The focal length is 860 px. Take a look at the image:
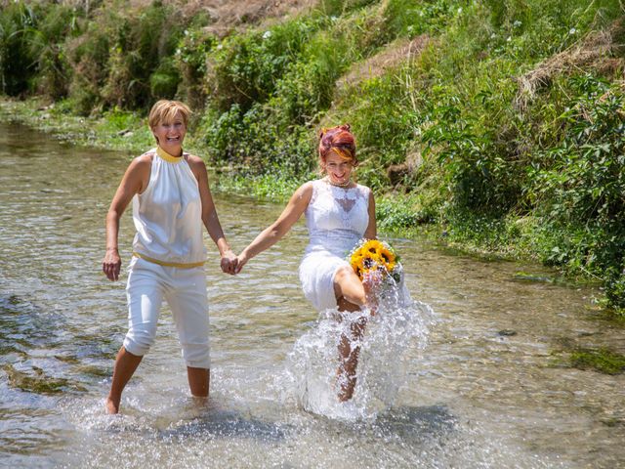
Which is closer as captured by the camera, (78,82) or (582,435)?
(582,435)

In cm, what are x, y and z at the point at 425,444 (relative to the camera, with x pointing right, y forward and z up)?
(67, 509, -124)

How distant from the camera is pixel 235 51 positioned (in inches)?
678

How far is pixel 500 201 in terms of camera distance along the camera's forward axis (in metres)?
10.5

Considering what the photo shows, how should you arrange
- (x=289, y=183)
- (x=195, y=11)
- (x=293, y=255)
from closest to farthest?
1. (x=293, y=255)
2. (x=289, y=183)
3. (x=195, y=11)

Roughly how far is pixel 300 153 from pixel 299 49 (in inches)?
142

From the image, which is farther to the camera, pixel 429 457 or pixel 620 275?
pixel 620 275

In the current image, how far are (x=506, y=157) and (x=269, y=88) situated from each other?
728cm

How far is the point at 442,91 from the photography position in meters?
12.1

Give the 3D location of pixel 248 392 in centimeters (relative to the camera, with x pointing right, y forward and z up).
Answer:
(-44, 597, -109)

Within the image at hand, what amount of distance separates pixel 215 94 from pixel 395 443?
13.2 meters

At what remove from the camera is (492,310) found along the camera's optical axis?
311 inches

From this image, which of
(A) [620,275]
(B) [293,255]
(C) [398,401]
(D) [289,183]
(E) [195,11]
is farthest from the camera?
(E) [195,11]

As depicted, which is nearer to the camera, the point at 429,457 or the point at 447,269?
the point at 429,457

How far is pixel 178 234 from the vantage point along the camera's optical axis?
534 centimetres

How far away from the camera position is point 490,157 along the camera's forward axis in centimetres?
1038

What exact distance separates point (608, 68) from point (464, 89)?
1965mm

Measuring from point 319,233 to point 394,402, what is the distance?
1235 mm

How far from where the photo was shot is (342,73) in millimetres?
14969

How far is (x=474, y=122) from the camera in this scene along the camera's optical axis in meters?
10.9

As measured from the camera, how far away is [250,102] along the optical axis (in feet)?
56.0

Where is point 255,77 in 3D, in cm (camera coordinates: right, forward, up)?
(-112, 1692, 308)

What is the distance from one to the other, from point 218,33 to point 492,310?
45.9ft
